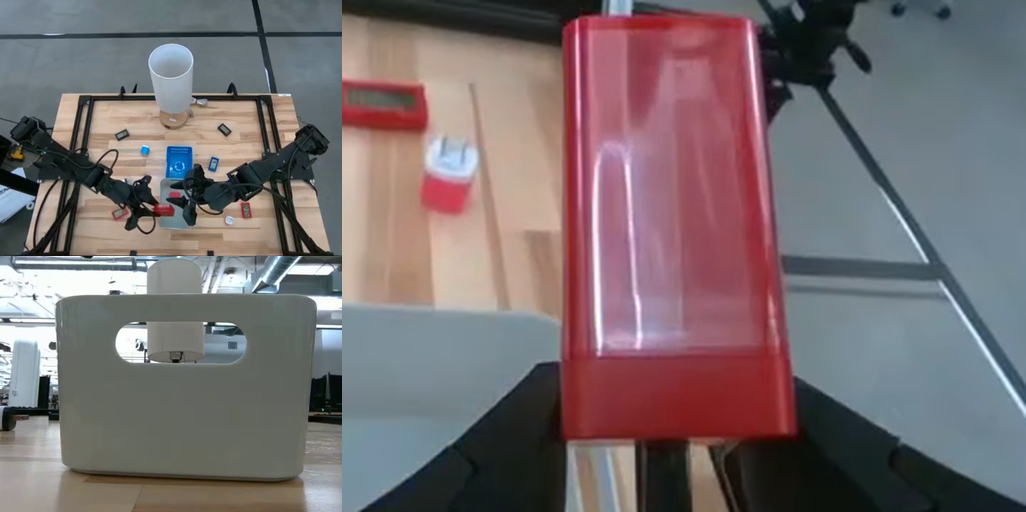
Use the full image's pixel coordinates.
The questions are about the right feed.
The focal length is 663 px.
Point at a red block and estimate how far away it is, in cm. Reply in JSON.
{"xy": [670, 228], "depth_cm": 8.1}
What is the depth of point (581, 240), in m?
0.08
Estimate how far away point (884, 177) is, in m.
2.35
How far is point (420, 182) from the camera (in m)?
0.44
